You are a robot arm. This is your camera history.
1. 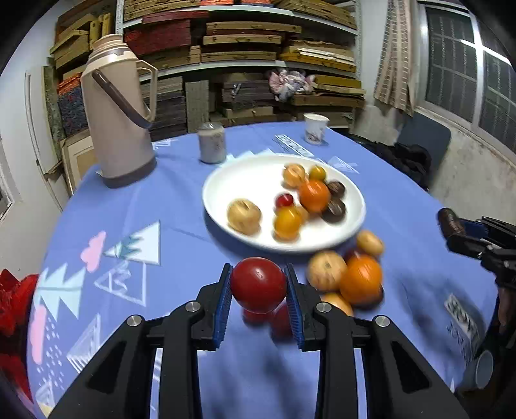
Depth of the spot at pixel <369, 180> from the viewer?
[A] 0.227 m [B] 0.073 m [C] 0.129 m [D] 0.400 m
D
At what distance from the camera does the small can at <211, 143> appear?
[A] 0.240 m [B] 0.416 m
B
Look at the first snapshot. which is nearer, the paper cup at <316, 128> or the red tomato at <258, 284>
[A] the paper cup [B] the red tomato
B
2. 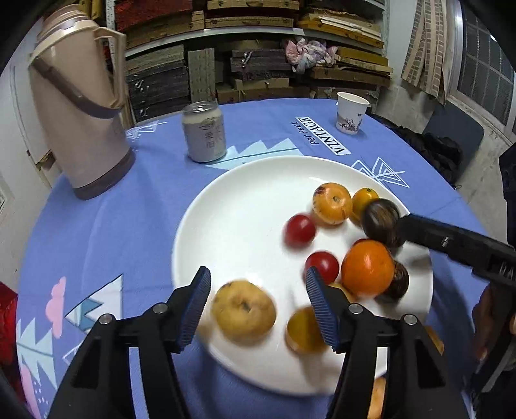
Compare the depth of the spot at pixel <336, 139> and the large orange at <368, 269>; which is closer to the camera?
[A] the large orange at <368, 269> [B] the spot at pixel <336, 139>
A
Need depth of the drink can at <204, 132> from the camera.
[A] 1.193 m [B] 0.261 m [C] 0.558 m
B
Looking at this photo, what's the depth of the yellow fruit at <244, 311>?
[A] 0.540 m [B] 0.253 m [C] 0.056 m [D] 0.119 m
D
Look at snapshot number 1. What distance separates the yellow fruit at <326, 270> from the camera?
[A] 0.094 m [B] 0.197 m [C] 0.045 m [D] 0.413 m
B
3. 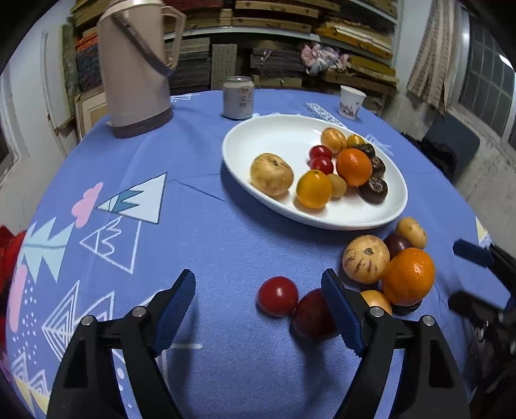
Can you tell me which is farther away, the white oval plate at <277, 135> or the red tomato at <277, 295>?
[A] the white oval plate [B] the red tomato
A
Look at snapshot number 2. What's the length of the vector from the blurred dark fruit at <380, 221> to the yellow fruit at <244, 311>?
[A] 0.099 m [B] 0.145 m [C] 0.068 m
B
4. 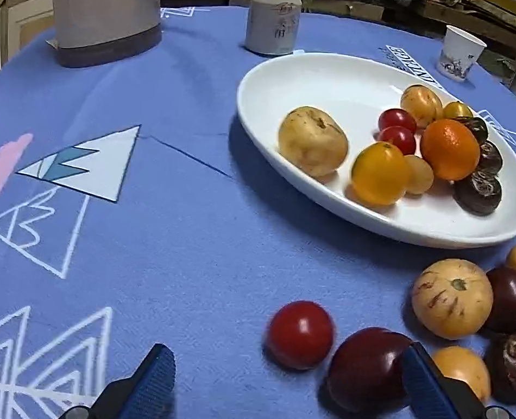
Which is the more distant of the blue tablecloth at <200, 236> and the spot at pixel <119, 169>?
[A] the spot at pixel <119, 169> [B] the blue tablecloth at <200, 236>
A
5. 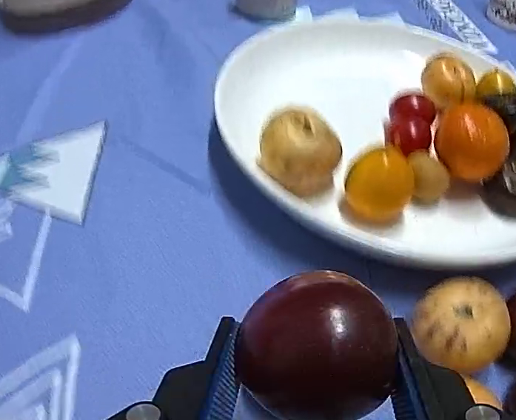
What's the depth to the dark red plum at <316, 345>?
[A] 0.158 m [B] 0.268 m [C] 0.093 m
C
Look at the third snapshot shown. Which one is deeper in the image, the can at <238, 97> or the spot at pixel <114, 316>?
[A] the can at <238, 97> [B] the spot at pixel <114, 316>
A
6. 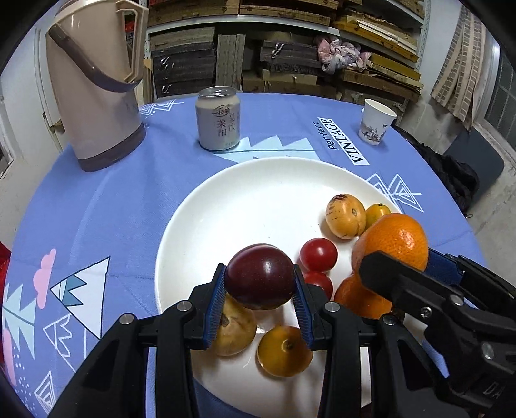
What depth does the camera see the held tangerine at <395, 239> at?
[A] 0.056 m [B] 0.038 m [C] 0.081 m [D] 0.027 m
C
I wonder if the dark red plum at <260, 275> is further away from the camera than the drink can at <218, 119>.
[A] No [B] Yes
A
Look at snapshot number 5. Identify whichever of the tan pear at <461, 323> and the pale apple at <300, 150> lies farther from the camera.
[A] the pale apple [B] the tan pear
A
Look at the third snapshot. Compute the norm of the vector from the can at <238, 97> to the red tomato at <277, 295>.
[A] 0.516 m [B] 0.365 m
B
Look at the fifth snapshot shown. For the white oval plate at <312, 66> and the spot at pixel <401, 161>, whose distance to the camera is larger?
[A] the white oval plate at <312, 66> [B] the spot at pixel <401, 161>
A
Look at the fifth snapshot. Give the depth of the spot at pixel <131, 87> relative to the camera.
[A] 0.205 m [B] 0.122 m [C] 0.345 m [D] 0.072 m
C
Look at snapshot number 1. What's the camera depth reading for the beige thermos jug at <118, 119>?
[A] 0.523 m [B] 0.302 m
B
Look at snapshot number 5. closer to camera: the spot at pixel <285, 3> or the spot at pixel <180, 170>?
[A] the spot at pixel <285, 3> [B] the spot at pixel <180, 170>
B
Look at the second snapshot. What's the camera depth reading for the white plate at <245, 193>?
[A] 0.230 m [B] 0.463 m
A
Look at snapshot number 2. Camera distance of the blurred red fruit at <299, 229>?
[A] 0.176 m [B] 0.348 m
A
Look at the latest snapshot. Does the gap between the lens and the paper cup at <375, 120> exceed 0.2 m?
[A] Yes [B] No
A
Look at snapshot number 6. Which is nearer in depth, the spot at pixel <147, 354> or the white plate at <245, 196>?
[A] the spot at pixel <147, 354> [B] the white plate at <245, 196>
A
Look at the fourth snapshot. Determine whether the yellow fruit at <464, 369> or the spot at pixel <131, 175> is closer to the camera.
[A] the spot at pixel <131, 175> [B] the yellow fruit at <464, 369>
B
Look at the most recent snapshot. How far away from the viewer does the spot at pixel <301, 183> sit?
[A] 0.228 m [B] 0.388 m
A
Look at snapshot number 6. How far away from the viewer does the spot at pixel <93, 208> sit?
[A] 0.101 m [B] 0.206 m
B
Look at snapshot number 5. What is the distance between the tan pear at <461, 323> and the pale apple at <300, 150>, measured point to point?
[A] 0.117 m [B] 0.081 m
A
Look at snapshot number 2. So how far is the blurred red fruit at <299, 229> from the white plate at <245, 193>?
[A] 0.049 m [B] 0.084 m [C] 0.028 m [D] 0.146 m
B
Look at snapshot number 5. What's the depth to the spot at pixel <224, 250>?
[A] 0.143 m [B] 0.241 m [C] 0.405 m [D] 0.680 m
B
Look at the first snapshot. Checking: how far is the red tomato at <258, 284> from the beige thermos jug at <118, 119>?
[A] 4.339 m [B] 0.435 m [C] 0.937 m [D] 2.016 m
B
